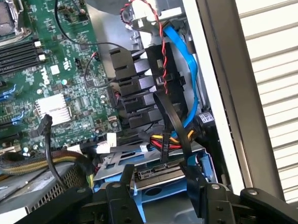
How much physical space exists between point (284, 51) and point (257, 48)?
4.8 centimetres

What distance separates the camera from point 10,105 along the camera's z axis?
0.313m

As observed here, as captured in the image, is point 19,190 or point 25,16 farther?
point 25,16

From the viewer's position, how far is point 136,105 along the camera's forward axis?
248 mm

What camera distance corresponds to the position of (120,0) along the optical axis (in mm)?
253

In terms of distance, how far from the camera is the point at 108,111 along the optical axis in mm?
322

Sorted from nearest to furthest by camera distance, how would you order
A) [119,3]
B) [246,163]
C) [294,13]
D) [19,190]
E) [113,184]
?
[113,184]
[246,163]
[19,190]
[119,3]
[294,13]

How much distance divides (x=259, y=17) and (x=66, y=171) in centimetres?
40.2

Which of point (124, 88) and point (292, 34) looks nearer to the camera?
point (124, 88)

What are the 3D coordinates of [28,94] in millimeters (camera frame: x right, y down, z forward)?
(-192, -28, 314)

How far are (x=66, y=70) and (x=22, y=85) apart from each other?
7.4cm

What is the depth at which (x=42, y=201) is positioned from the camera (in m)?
0.198

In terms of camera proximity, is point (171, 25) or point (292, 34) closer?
point (171, 25)

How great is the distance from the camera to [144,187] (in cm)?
19.3

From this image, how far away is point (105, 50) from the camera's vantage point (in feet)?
1.067

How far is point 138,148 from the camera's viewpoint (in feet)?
0.821

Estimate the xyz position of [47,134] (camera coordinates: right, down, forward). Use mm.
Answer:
(-126, 28, 244)

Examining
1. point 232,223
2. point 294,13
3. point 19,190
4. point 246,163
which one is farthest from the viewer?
point 294,13

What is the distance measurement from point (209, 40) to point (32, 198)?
223 millimetres

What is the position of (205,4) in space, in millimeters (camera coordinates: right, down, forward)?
(49, -92, 172)

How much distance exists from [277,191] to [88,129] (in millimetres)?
261

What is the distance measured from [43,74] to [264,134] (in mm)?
314

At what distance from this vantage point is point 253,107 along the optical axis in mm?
177
